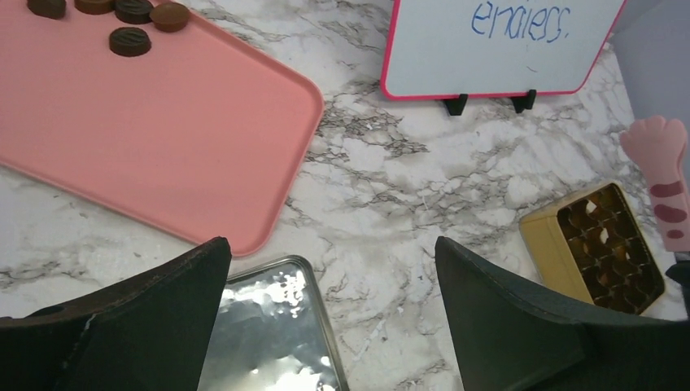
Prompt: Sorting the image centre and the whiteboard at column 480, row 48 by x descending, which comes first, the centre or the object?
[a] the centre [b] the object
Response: b

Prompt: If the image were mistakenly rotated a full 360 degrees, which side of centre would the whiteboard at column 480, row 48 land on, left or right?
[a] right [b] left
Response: a

